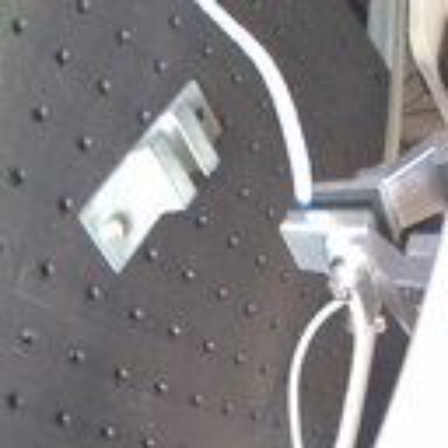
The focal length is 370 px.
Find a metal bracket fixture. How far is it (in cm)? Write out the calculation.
Pixel: (152, 180)
Opposite edges: (99, 246), (212, 117)
Size in the image = √((212 − 99)² + (246 − 117)²) = 171 px
Real size ≈ 8.7 cm
Distance = focal length × real size ÷ size in the image = 370 × 8.7 ÷ 171 = 18.8 cm
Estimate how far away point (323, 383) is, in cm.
28.0
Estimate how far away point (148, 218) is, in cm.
18.9
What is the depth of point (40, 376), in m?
0.155
